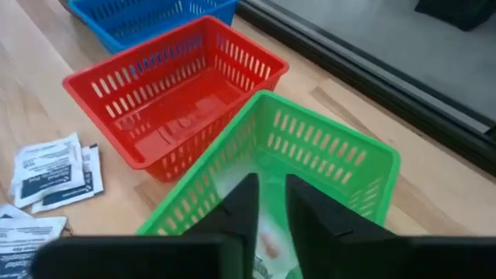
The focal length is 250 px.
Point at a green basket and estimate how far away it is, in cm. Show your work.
Location: (280, 139)
Edge pixels: (267, 90), (269, 212)
Size in the image = √((269 - 267)² + (212 - 90)²) = 122 px
Actual size ≈ 9.6 cm
Distance = focal length × actual size / size in the image = 250 × 9.6 / 122 = 19.7 cm
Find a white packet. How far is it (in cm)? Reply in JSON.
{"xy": [47, 162], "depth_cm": 21.2}
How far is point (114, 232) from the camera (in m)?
0.186
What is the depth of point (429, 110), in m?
0.256
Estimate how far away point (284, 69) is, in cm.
21.8
